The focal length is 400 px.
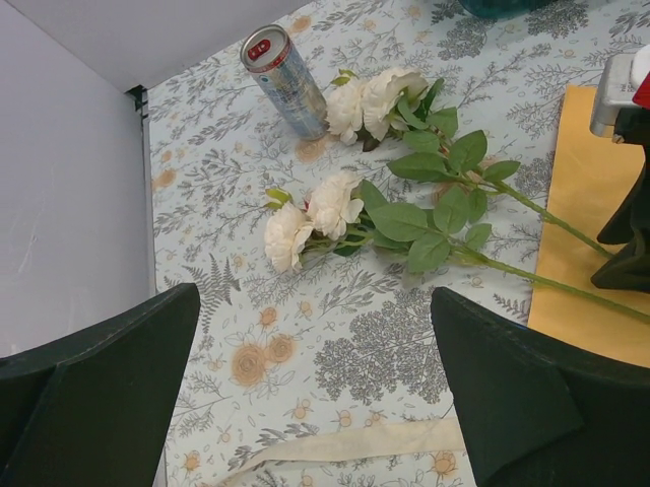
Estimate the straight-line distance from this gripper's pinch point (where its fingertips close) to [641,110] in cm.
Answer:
18.3

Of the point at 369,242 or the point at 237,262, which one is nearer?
the point at 369,242

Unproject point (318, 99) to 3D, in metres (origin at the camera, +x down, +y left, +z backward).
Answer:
(-0.167, -0.002, -0.449)

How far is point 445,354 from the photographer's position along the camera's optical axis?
0.133 metres

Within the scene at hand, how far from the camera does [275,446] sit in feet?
1.289

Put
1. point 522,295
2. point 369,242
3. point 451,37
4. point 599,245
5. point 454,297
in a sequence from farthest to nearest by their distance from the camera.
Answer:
point 451,37, point 369,242, point 522,295, point 599,245, point 454,297

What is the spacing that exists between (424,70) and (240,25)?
1.019ft

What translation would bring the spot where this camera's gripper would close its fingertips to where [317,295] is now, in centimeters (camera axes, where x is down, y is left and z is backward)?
(3.4, -0.2, -27.9)

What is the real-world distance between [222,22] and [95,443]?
0.649 meters

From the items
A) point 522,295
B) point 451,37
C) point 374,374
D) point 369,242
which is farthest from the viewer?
point 451,37

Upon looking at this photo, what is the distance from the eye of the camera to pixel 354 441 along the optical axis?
1.206ft

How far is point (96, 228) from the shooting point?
20.33 inches

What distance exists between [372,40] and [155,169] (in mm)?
353

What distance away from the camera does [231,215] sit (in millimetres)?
506

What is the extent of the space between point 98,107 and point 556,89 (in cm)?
61.7

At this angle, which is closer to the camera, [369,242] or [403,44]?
[369,242]

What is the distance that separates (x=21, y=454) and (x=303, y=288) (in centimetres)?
37.5

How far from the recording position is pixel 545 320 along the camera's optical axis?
1.098 ft

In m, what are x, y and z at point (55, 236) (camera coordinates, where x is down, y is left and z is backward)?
(-0.012, 0.302, -0.455)

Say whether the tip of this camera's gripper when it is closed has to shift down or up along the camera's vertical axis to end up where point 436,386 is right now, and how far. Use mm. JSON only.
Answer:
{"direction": "down", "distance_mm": 107}

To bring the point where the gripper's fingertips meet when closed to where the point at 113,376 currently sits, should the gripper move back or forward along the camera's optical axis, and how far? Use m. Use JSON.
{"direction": "back", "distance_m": 0.060}

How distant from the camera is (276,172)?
1.640ft

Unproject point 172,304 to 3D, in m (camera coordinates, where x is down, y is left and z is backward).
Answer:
(0.018, 0.045, -0.125)

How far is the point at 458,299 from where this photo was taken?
12.5cm

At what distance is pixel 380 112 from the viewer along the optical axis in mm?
411

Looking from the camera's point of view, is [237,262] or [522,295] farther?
[237,262]

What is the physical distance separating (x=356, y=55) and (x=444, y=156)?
22.3 centimetres
